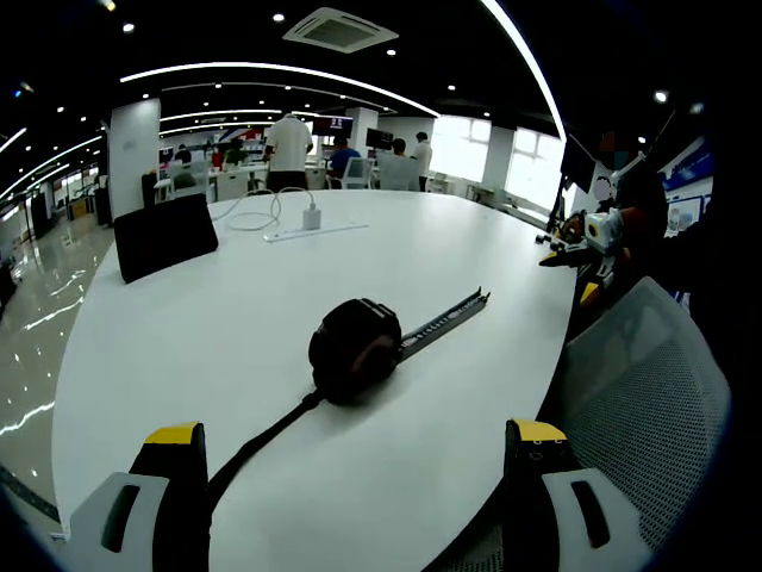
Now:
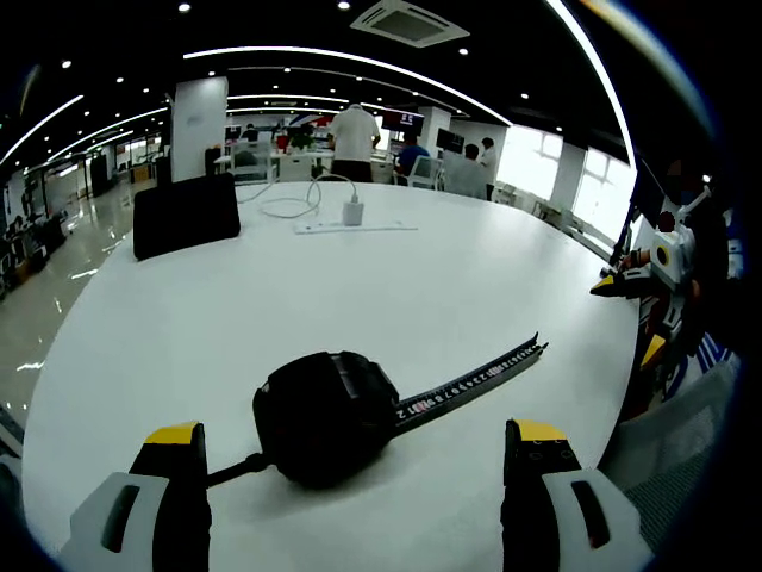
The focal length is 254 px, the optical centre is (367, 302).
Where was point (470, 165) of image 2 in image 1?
[401, 160]
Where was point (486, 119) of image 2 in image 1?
[413, 114]
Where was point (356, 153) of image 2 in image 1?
[291, 162]
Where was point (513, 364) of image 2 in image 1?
[466, 309]
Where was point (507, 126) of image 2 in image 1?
[435, 118]
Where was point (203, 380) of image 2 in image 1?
[239, 360]
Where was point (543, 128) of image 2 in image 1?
[471, 115]
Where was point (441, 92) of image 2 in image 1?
[368, 93]
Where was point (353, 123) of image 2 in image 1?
[287, 132]
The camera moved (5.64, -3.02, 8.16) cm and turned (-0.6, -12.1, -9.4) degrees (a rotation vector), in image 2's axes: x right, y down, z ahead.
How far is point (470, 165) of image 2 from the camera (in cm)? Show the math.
Match in image 1: (401, 160)
Lens distortion: too large to triangulate
Depth by eye ≈ 146.3 cm
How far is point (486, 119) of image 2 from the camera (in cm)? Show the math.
Match in image 1: (413, 114)
Lens distortion: too large to triangulate
Depth by eye ≈ 453.0 cm
